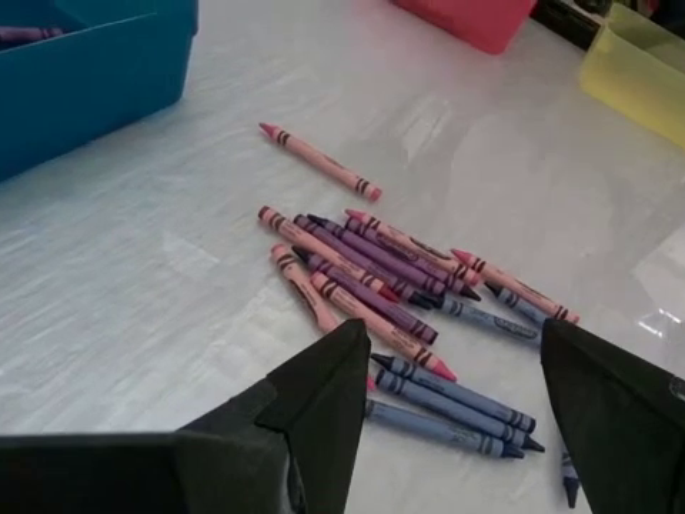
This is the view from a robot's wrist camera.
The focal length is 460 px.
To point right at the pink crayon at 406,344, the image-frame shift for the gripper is down.
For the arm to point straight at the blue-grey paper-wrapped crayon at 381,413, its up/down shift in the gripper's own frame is 7.9 centimeters down.
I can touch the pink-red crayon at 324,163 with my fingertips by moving 6.7 centimeters left, 1.4 centimeters up and 20.4 centimeters forward.
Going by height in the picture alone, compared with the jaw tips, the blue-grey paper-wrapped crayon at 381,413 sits lower.
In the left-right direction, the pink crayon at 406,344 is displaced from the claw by 1.4 centimeters left.
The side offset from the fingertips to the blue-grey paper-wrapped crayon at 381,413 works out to 2.4 centimeters left.
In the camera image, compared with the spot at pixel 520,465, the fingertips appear higher.
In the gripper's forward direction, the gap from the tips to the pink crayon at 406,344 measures 10.5 centimeters.
